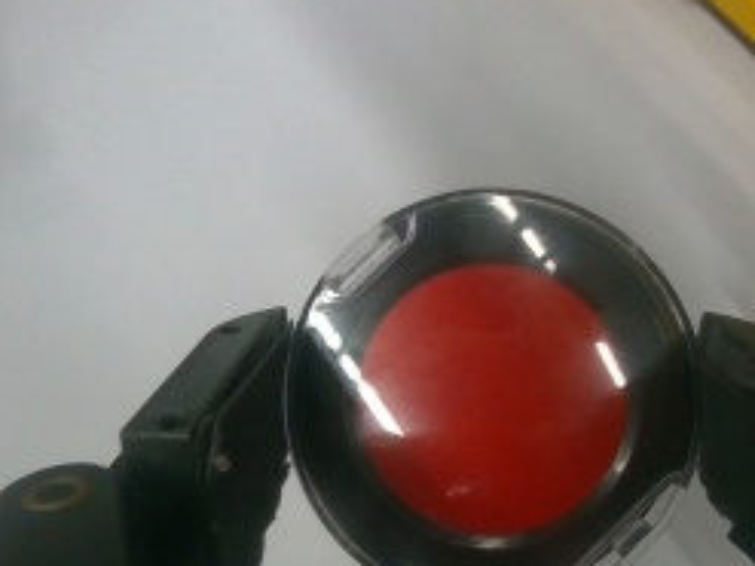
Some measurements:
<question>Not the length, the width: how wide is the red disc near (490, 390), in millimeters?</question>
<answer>33 millimeters</answer>
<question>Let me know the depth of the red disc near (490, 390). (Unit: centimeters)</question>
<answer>8.3 centimeters</answer>
